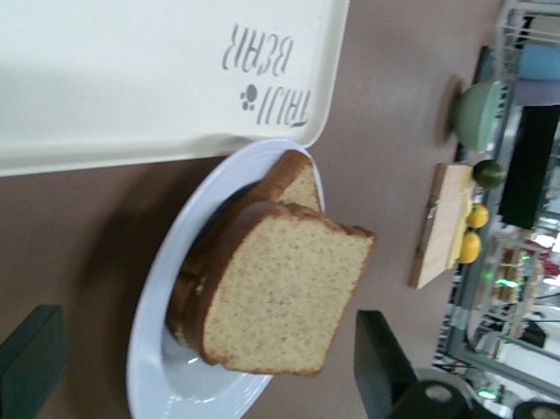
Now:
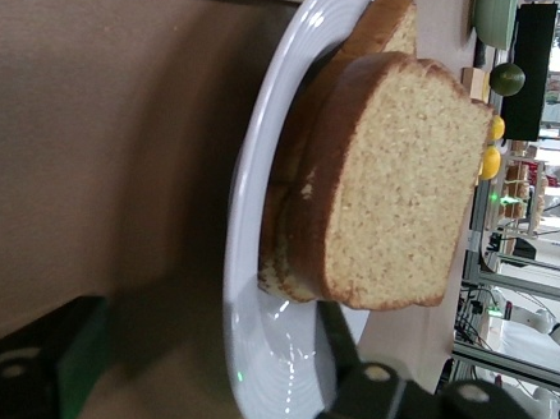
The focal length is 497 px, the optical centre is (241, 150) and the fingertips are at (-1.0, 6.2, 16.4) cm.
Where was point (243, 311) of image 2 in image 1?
[144, 360]
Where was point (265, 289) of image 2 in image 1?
[180, 345]
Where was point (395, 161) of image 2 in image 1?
[268, 275]
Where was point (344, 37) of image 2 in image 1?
[258, 180]
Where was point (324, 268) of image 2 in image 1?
[203, 340]
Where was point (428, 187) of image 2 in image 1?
[301, 292]
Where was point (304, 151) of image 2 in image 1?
[205, 261]
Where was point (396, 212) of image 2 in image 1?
[269, 308]
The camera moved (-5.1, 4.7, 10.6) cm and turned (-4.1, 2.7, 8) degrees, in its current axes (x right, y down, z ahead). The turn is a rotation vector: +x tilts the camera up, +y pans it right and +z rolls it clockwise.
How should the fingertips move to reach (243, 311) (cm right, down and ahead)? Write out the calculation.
Match in image 1: (144, 360)
Lens distortion: small
Corrected for the turn = (144, 360) rotated by (4.1, -2.7, -8) degrees = (150, 334)
Disparity in x = 150 - 243 = -93 px
Pixels from centre = 150 - 241 = -91 px
Depth = (focal length * move right - pixels from centre * move ahead) / disparity = (497 * (-5.1) - (-91) * 10.6) / (-93) = (-2534.7 - (-964.6)) / (-93) = -1570.1 / (-93) = 16.9 cm
Right of the camera = (x - centre x) * depth / focal length = (243 - 241) * 16.9 / 497 = 0.1 cm
Down from the camera = (y - centre y) * depth / focal length = (311 - 150) * 16.9 / 497 = 5.5 cm
From the fingertips = (right, down, depth) - fingertips = (0.1, 5.5, 16.9) - (-1.0, 6.2, 16.4) = (1.1, -0.7, 0.5) cm
Would the fingertips close on that exact spot? yes
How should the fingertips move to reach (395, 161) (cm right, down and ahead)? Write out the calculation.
Match in image 1: (268, 275)
Lens distortion: small
Corrected for the turn = (268, 275) rotated by (4.1, -2.7, -8) degrees = (259, 234)
Disparity in x = 259 - 395 = -136 px
Pixels from centre = 259 - 241 = 18 px
Depth = (focal length * move right - pixels from centre * move ahead) / disparity = (497 * (-5.1) - 18 * 10.6) / (-136) = (-2534.7 - 190.8) / (-136) = -2725.5 / (-136) = 20.0 cm
Right of the camera = (x - centre x) * depth / focal length = (395 - 241) * 20.0 / 497 = 6.2 cm
Down from the camera = (y - centre y) * depth / focal length = (161 - 150) * 20.0 / 497 = 0.4 cm
From the fingertips = (right, down, depth) - fingertips = (6.2, 0.4, 20.0) - (-1.0, 6.2, 16.4) = (7.2, -5.8, 3.6) cm
Would the fingertips close on that exact spot? no
